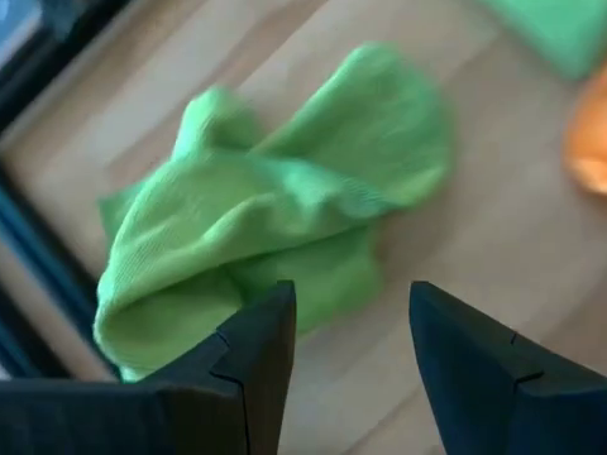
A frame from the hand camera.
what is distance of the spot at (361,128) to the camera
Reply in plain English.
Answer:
The spot at (361,128) appears at a camera distance of 23.1 centimeters.
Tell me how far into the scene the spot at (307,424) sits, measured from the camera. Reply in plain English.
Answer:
Seen from the camera, the spot at (307,424) lies at a depth of 25.0 centimeters.
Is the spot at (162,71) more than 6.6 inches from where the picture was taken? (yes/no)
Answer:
yes
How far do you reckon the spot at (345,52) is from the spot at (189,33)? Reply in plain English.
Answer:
Going straight from the spot at (345,52) to the spot at (189,33) covers 10.5 centimeters.
